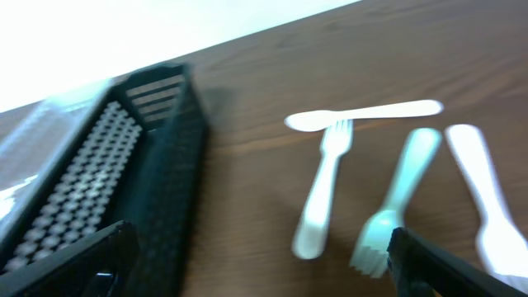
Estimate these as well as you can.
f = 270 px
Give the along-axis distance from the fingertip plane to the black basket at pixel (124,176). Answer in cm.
22.1
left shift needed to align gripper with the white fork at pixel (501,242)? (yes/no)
no
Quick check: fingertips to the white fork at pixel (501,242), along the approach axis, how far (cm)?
7.1
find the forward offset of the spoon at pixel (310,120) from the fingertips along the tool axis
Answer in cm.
24.0
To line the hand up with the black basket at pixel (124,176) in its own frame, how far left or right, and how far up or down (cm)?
17.7 left / 10.5 down
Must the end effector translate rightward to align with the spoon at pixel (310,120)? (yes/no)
yes
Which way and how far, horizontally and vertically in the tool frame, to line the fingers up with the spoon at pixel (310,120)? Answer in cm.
5.8 right / 3.5 down
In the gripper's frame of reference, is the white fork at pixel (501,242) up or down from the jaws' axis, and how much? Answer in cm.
6.7 down
